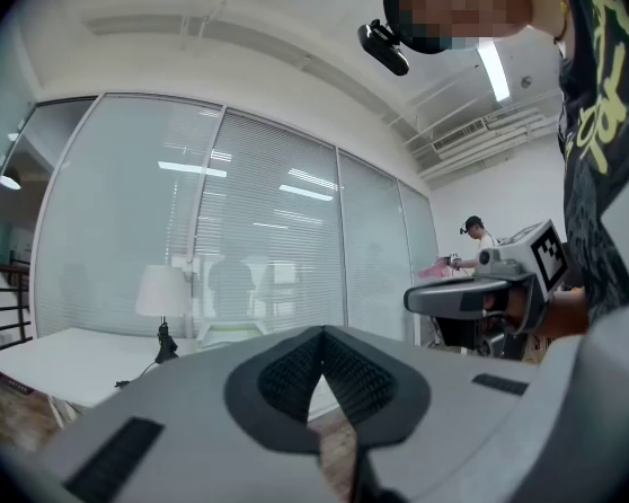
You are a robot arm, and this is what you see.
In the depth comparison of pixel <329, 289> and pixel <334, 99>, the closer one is pixel <329, 289>.
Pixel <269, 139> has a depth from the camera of 39.2 in.
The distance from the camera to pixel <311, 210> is 43.0 in.
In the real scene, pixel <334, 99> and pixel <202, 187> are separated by 65.4 in, point to point.
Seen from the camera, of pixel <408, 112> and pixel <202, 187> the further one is pixel <408, 112>.
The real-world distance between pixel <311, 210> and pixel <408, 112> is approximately 80.6 in.
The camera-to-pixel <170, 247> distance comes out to 26.2 in.
